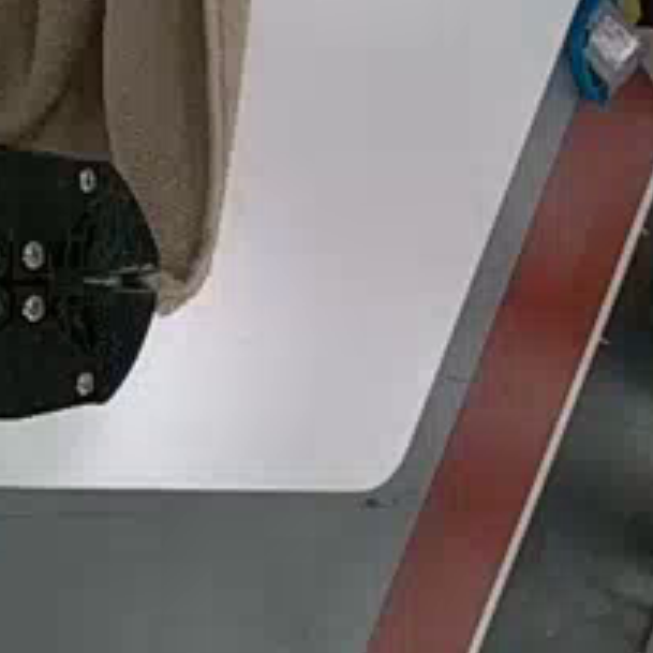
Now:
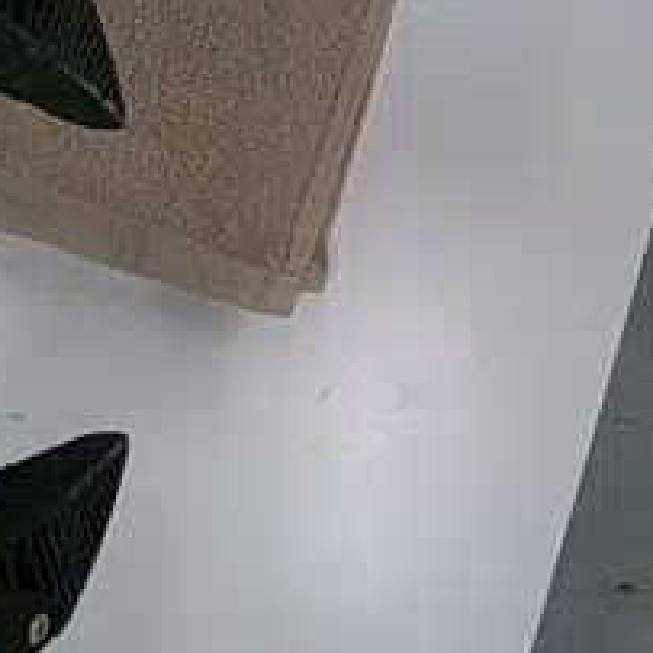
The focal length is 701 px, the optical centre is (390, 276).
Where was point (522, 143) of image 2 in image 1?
[451, 132]
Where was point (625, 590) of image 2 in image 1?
[371, 504]
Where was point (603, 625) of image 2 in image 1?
[349, 534]
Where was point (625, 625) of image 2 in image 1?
[366, 534]
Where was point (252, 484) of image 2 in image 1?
[292, 316]
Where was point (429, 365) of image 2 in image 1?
[386, 258]
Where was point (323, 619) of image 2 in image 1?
[309, 409]
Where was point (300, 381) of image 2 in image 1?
[326, 256]
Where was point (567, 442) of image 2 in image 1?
[442, 320]
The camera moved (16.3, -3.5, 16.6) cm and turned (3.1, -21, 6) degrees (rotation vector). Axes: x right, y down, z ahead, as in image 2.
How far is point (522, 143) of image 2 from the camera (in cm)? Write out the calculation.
In image 1: (451, 132)
Lens distortion: small
Without the rotation = (451, 132) rotated by (-3.1, 21, -6) degrees = (713, 138)
Disparity in x = 713 - 522 = 191 px
Pixels from centre = 713 - 390 = 323 px
Depth = (focal length * move right - pixels from centre * move ahead) / disparity = (701 * 16.3 - 323 * 16.6) / 191 = (11426.3 - 5361.8) / 191 = 6064.5 / 191 = 31.8 cm
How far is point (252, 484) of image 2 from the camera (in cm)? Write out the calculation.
In image 1: (292, 316)
Lens distortion: small
Without the rotation = (292, 316) rotated by (-3.1, 21, -6) degrees = (559, 352)
Disparity in x = 559 - 252 = 307 px
Pixels from centre = 559 - 390 = 169 px
Depth = (focal length * move right - pixels from centre * move ahead) / disparity = (701 * 16.3 - 169 * 16.6) / 307 = (11426.3 - 2805.4) / 307 = 8620.9 / 307 = 28.1 cm
